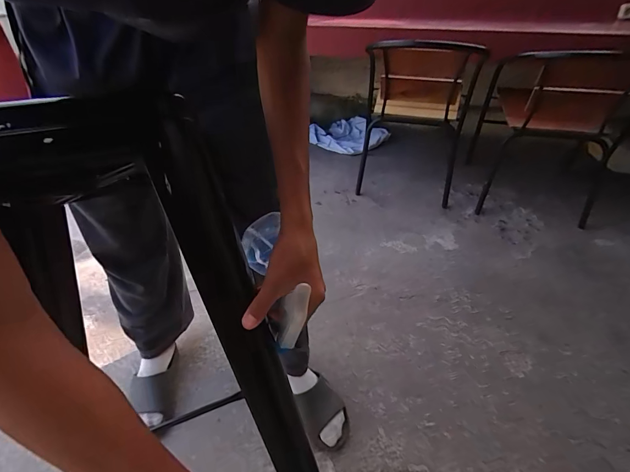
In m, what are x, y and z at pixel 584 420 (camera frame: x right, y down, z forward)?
(0.666, 0.456, 0.831)

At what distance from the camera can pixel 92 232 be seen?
67.6 cm

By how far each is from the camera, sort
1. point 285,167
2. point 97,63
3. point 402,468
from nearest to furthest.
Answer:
point 285,167
point 97,63
point 402,468

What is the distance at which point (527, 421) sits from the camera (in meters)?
0.852

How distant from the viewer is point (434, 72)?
1.303 meters

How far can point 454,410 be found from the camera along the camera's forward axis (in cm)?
87.3

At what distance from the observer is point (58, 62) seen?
1.534 ft

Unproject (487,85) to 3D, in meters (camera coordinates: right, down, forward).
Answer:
(0.826, -0.720, 1.612)

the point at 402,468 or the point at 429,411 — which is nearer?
the point at 402,468

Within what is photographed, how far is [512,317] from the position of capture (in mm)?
1068

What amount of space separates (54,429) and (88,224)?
529 mm

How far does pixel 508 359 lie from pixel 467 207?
2.901 ft

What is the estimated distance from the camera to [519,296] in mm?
1136

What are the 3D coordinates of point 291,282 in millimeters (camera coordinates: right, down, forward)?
(-26, 52, 380)

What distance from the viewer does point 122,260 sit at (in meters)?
0.710

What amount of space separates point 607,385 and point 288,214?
3.296 feet

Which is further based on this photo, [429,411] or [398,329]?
[398,329]

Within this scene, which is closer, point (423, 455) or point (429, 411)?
point (423, 455)

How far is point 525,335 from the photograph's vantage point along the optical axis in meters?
1.047

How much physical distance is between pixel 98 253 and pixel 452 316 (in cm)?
102.1

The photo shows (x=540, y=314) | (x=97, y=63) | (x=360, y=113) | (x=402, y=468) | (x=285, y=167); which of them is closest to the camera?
(x=285, y=167)

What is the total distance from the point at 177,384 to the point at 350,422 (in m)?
0.486

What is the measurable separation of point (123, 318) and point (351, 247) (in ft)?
2.930
